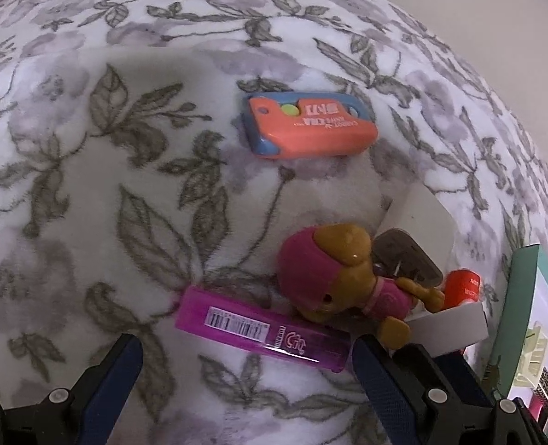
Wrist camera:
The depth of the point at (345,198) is 15.3 cm.
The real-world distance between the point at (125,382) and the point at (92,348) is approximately 3.1 cm.
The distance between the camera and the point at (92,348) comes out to 9.8 cm.
